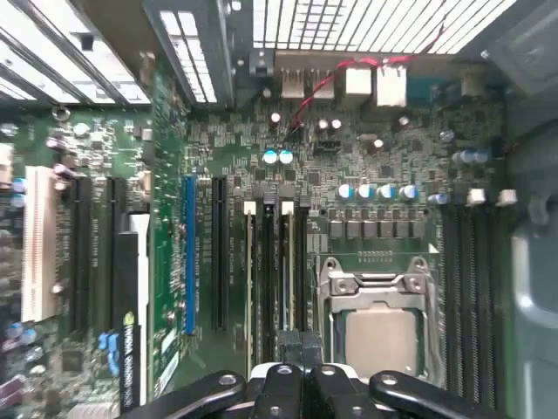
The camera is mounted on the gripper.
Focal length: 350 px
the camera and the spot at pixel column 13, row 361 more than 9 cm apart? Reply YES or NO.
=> YES.
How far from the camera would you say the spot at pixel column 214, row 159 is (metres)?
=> 0.213 m.
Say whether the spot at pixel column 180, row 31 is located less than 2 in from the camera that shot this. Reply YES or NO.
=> NO.
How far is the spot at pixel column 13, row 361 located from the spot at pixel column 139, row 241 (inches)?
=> 5.3 in.
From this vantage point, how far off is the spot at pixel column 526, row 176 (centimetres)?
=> 21.2 cm.
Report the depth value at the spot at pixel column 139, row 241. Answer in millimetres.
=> 139 mm.
